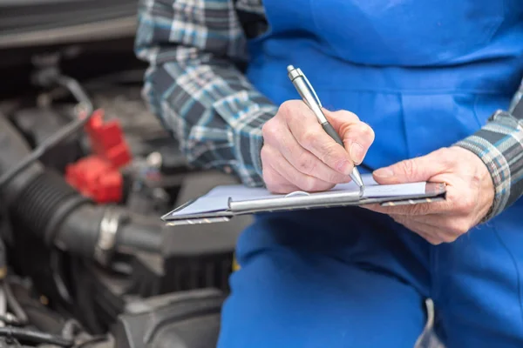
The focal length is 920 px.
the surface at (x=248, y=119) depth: 99.7cm
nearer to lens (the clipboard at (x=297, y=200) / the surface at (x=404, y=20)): The clipboard at (x=297, y=200)
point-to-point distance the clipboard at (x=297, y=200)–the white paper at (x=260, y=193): 13.0cm
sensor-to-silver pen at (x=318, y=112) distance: 82.5cm
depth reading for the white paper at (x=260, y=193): 89.1cm
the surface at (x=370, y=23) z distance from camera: 93.4cm
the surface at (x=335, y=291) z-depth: 96.7cm
